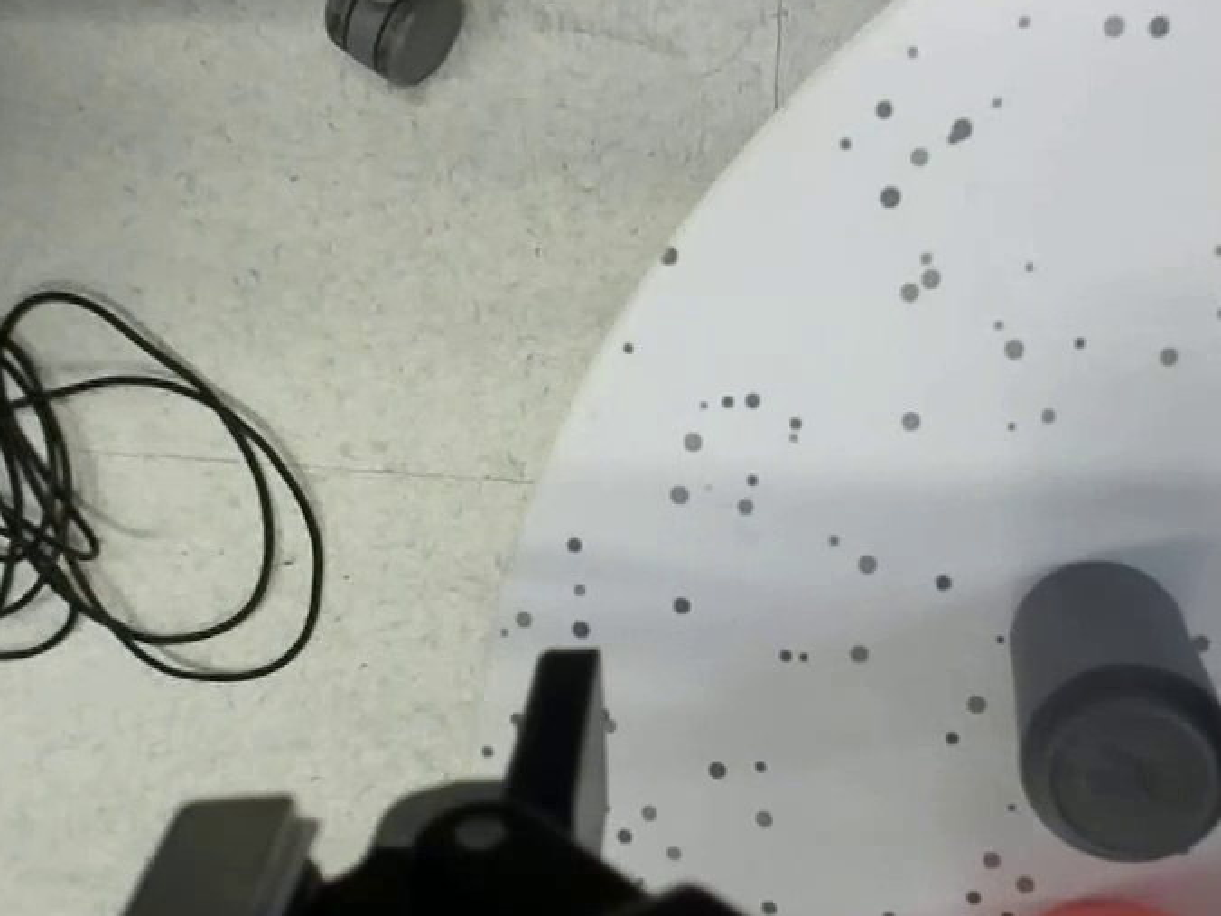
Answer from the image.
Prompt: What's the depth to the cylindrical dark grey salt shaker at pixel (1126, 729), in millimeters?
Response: About 166 millimeters

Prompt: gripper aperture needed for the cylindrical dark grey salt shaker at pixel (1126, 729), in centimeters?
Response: About 2.5 centimeters

